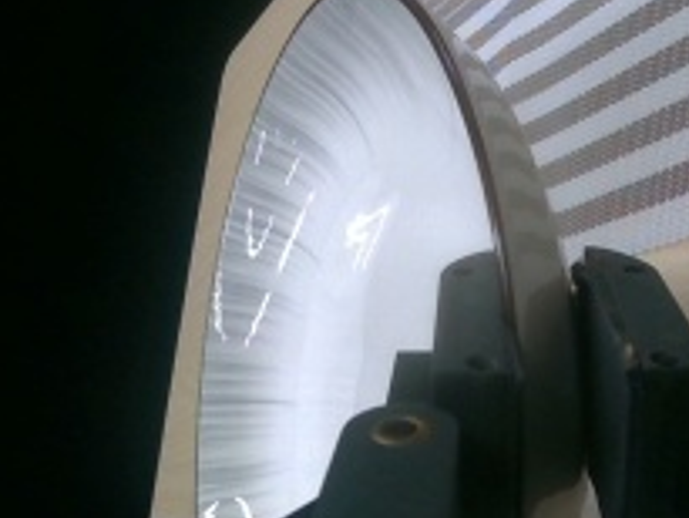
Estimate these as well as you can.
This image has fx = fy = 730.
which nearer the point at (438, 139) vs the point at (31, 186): point at (438, 139)
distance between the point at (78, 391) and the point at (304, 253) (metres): 1.29
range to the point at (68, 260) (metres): 1.44
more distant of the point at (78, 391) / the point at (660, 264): point at (78, 391)
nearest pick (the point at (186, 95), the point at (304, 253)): point at (304, 253)
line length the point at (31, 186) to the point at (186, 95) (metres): 0.36
